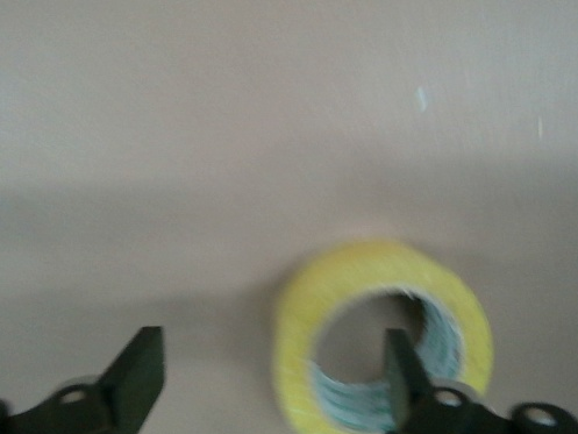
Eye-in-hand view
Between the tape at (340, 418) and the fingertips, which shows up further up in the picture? The fingertips.
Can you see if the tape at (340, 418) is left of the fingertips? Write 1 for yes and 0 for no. 0
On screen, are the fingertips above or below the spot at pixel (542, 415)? Above.
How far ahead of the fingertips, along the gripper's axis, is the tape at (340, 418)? Around 6.6 cm.
